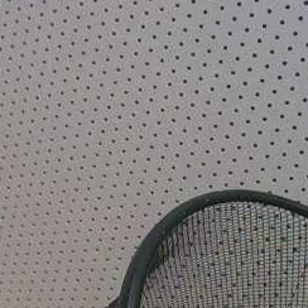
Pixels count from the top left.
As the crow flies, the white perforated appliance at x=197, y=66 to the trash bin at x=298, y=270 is 279 mm.
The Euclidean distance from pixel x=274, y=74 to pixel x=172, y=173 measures 166 mm.
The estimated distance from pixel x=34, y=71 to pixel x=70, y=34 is 70 mm.
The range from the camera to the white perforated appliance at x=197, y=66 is 615 mm.
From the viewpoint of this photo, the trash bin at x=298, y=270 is 624 mm away.
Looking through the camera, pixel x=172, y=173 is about 641 mm away.
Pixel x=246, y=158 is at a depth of 615 mm.
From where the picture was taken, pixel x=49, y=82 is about 668 mm away.
